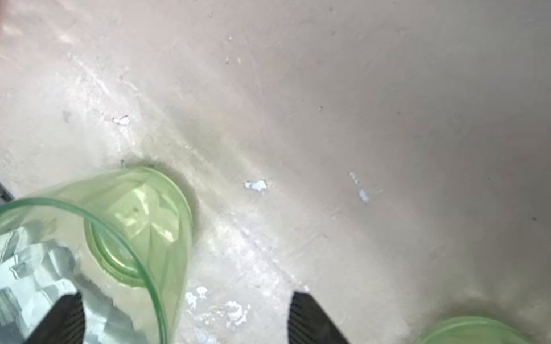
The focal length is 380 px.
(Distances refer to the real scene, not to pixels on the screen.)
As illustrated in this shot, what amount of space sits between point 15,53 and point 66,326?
0.18 metres

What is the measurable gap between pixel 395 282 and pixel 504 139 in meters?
0.08

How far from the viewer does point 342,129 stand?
20.3 cm

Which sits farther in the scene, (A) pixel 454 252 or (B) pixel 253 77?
(A) pixel 454 252

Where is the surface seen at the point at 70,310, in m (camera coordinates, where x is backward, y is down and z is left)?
(-0.085, 0.030, 0.047)

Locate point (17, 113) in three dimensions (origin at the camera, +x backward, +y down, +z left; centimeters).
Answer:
(-20.1, -3.1, 15.4)

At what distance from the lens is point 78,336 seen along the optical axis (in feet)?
0.30

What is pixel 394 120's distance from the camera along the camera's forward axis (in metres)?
0.20

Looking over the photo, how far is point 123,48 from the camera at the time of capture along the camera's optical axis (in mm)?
193

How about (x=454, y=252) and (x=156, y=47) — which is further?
(x=454, y=252)

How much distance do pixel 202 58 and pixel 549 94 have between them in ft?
0.52

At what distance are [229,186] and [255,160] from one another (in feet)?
0.06

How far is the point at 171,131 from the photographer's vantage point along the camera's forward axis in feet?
0.67

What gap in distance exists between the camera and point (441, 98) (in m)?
0.20

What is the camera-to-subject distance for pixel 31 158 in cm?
20.8

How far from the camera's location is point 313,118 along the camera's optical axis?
0.663 feet

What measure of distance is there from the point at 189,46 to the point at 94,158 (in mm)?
82

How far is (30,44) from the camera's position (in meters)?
0.19

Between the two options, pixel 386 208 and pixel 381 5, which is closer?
pixel 381 5

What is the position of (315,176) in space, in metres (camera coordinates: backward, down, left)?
(-0.209, 0.001, -0.018)
